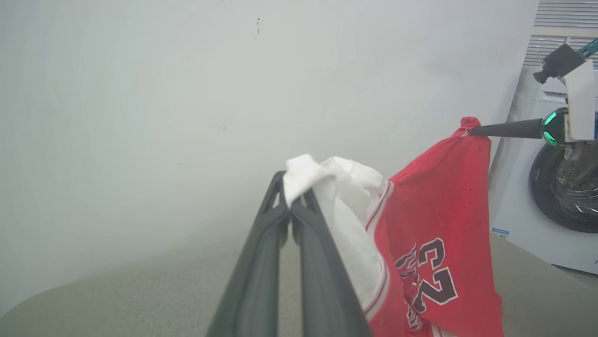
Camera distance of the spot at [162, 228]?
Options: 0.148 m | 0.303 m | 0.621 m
0.621 m
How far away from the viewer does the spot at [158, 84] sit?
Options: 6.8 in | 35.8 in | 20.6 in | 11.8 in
20.6 in
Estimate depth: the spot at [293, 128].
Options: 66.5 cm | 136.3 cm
66.5 cm
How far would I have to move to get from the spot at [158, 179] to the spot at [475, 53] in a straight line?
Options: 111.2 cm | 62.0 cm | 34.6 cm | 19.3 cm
111.2 cm
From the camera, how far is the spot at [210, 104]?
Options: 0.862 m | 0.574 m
0.574 m
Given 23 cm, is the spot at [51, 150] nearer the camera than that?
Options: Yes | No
No
